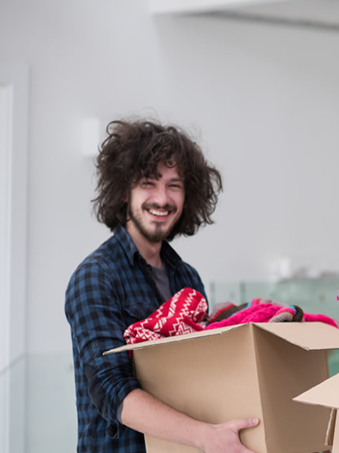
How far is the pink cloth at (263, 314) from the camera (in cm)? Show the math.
Opposite edges: (205, 325), (337, 323)
True size ≈ 29.8 cm
Size in the image = √((337 - 205)² + (325 - 323)²) = 132 px
Focal length ≈ 1830 px
Depth = focal length · true size / size in the image = 1830 · 29.8 / 132 = 413.1 cm
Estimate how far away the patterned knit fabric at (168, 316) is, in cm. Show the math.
Opposite edges: (123, 333), (207, 315)
True size ≈ 19.5 cm
Size in the image = √((207 - 123)² + (333 - 315)²) = 86 px
Depth = focal length · true size / size in the image = 1830 · 19.5 / 86 = 414.9 cm
